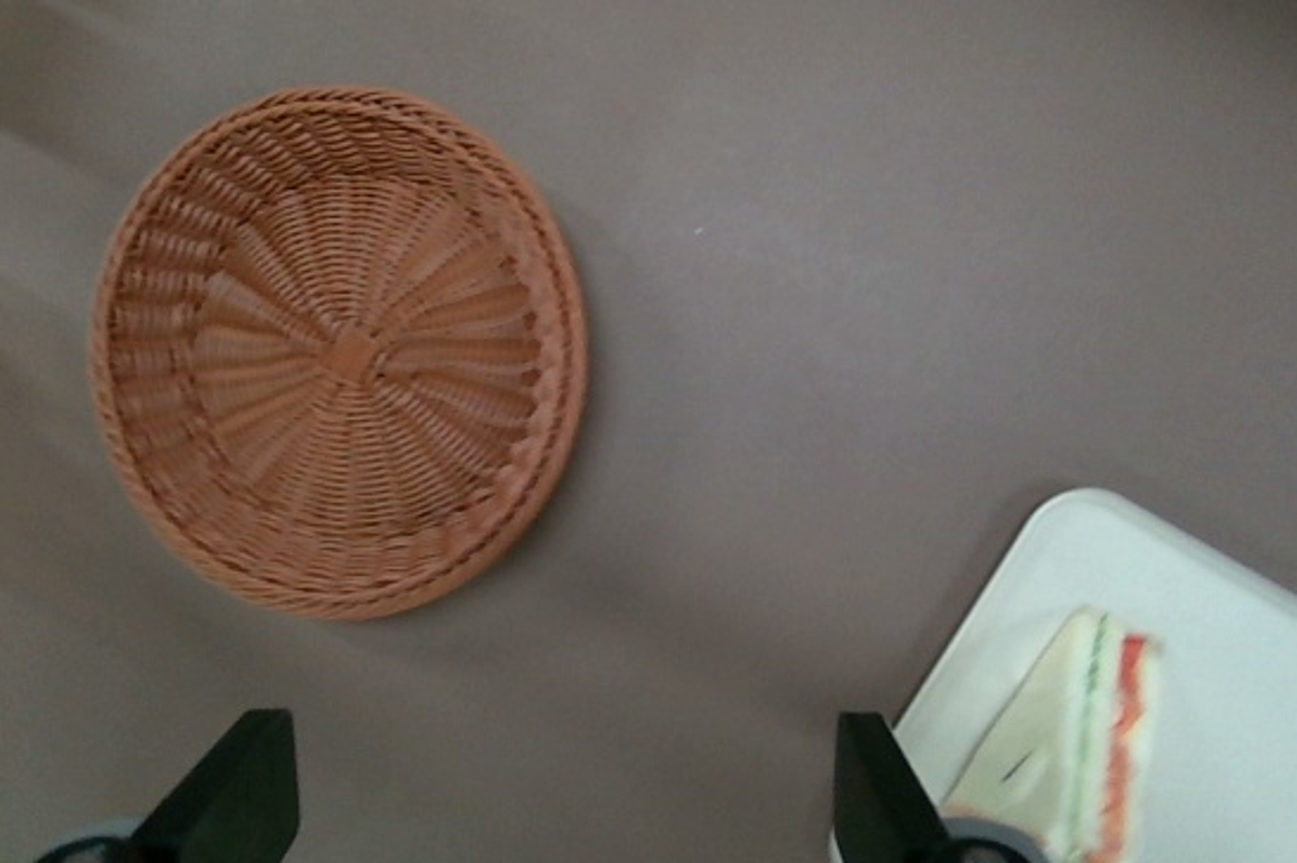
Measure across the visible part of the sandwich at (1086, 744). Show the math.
Real span ≈ 13.0 cm
Opposite edges: (1032, 840), (1147, 638)
Span in pixels = √((1147 − 1032)² + (840 − 638)²) = 232 px
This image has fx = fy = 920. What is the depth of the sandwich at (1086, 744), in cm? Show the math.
Depth = focal length × real span / span in pixels = 920 × 13.0 / 232 = 51.6 cm
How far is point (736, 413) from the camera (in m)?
0.53
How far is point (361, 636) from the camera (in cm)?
56.6
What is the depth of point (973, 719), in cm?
51.5
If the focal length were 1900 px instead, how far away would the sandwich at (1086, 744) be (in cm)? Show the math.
Depth = focal length × real span / span in pixels = 1900 × 13.0 / 232 = 106.5 cm
